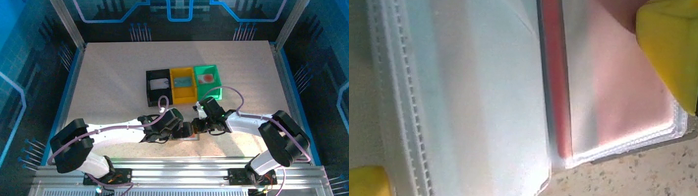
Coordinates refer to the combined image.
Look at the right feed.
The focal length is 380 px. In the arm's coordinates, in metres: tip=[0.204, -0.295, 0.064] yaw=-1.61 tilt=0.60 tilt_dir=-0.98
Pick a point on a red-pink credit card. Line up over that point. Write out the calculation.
Red-pink credit card: pixel (617, 11)
Where the gripper would land: (533, 149)
Gap right in the image ≈ 0.039 m
Gap up in the image ≈ 0.042 m
Image right, in the arm's axes = (cos(yaw), sin(yaw)) = (cos(-1.61), sin(-1.61)) = (-0.039, -0.999)
Image up, in the arm's axes = (-sin(yaw), cos(yaw)) = (0.999, -0.039)
Move = gap right × image right + gap up × image up = 0.039 × (-0.039, -0.999) + 0.042 × (0.999, -0.039) = (0.040, -0.041) m
Goal = tip + move = (0.204, -0.295) + (0.040, -0.041) = (0.244, -0.336) m
Length of the move = √(0.040² + (-0.041)²) = 0.057 m
Lined up before moving (within 0.02 m)? 0.057 ≥ 0.02, so no
